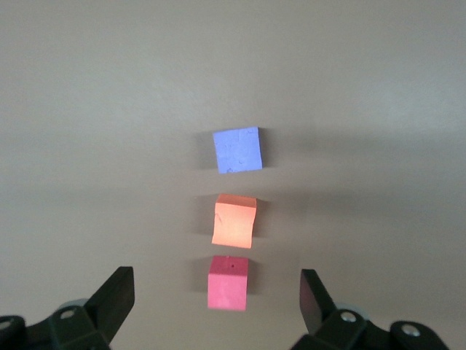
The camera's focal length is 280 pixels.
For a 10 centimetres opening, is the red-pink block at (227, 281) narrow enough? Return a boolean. true
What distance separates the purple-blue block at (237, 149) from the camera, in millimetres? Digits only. 389
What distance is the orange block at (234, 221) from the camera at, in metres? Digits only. 0.410
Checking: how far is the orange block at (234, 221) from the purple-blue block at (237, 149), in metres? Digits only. 0.104
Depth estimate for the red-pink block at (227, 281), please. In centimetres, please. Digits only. 43.1
